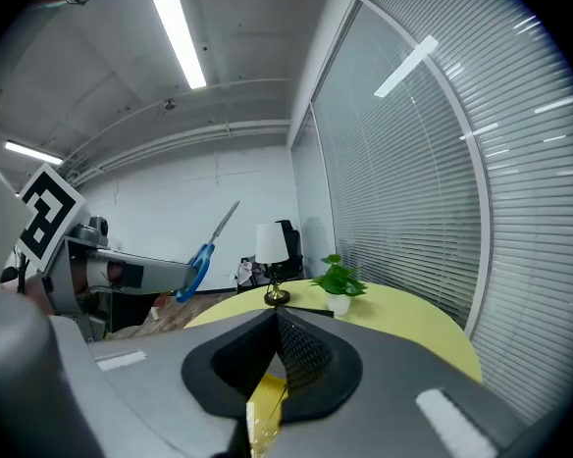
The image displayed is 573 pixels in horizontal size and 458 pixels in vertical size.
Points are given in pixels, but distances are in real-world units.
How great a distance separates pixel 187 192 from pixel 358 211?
8.964 ft

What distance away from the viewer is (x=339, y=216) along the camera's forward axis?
1213 millimetres

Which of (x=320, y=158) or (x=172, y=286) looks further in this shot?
(x=320, y=158)

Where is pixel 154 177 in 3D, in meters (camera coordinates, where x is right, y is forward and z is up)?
(-2.618, 2.252, 1.065)

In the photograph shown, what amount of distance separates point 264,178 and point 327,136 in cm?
153.1

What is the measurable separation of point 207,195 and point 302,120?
194.8cm

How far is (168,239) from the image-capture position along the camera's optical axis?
227.5cm

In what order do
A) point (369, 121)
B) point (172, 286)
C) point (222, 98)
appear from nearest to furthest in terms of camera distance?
1. point (172, 286)
2. point (369, 121)
3. point (222, 98)

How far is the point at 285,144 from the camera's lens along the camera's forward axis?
8.523 feet

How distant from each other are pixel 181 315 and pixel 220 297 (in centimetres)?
70.3

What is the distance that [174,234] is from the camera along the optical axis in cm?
229.7

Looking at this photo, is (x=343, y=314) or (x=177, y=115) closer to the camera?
(x=343, y=314)

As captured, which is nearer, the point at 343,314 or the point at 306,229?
the point at 343,314

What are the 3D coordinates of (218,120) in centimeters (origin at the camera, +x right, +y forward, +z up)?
(-118.9, 215.3, 196.2)

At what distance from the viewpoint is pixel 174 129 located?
6.648ft

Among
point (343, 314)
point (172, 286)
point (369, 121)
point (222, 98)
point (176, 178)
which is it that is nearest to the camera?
point (172, 286)

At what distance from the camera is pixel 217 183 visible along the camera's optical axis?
2429 mm

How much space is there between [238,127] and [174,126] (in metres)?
1.357

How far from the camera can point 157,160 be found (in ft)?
7.419

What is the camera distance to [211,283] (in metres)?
2.371

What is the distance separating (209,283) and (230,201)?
5.008ft

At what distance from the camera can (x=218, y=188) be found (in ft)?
7.970

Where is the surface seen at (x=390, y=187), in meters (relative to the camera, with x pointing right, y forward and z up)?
(0.537, 0.676, 0.214)
